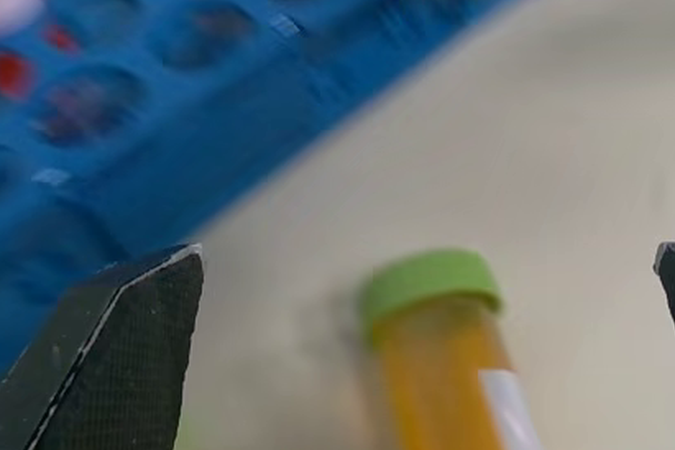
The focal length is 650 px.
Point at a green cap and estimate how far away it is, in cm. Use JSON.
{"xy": [432, 281], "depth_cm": 15.3}
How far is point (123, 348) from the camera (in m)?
0.073
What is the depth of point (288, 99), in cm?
20.3
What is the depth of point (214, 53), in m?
0.191
